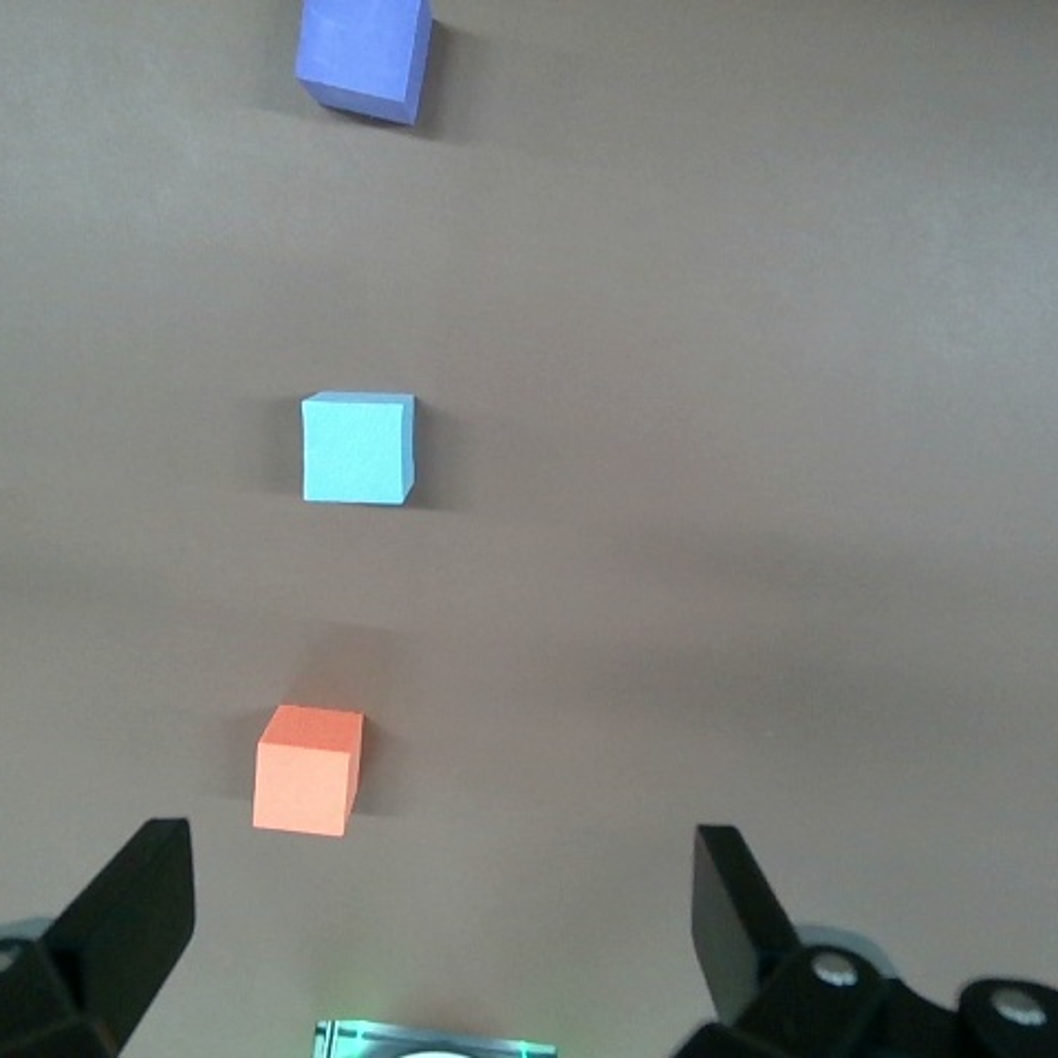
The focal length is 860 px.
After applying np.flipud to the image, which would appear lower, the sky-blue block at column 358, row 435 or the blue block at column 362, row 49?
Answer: The blue block
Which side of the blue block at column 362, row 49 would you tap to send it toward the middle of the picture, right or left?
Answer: Left
